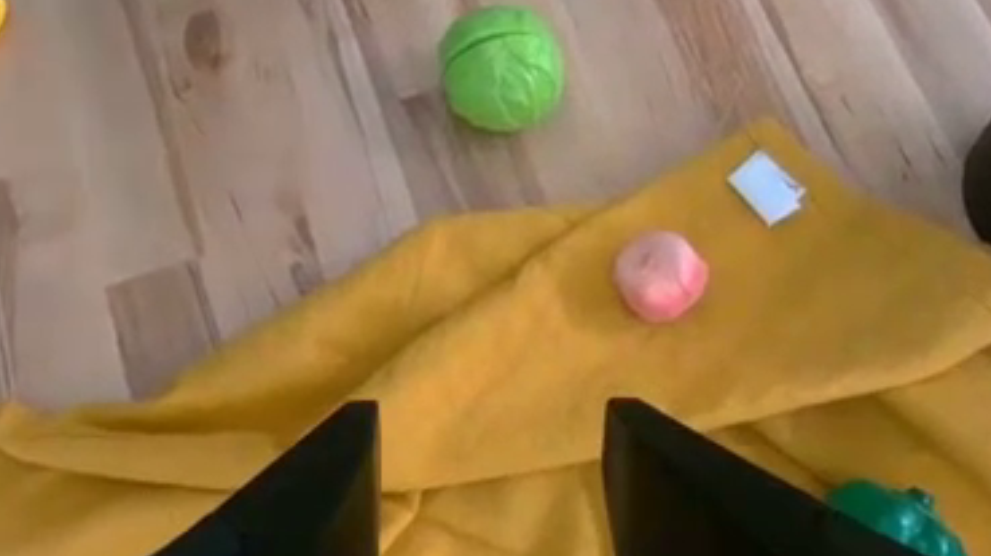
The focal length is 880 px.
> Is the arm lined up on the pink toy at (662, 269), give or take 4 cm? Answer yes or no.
no
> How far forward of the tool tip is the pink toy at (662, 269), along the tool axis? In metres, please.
0.200 m
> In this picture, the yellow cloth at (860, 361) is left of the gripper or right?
right
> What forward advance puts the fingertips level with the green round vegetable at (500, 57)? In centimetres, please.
25.4 cm
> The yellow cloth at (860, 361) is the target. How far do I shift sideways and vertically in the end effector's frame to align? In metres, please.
0.144 m right, 0.076 m down
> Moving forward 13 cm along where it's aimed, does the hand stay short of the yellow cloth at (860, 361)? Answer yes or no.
yes
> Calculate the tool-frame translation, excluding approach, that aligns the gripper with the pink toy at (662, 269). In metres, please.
0.075 m right, 0.049 m down
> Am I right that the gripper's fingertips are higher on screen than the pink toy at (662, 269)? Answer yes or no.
no
